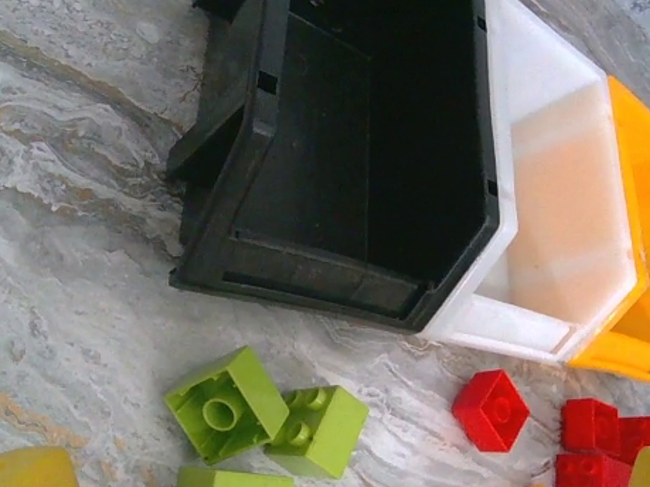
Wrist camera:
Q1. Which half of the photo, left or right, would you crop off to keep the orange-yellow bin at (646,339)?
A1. Left.

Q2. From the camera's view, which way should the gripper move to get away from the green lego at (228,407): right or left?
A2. Right.

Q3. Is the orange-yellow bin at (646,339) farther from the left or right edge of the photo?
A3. Left.

